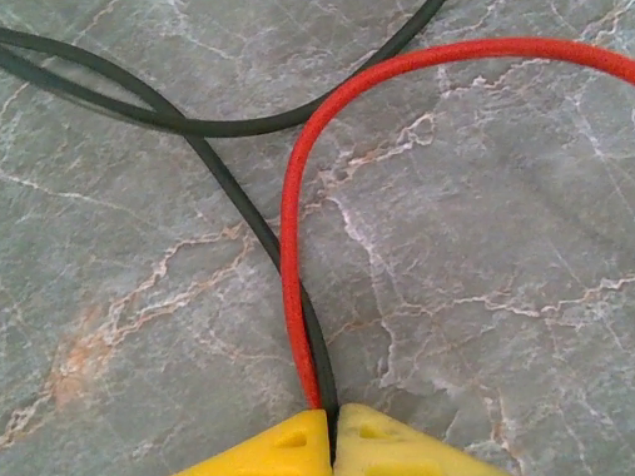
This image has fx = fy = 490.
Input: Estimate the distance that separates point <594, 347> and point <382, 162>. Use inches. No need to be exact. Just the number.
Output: 2
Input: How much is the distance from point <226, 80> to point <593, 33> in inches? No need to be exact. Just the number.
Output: 3
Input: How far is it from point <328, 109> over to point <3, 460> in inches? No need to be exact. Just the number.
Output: 4
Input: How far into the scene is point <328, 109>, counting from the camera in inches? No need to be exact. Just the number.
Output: 4
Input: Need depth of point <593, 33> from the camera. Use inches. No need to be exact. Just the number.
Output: 4
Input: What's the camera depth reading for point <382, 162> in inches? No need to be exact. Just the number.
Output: 4
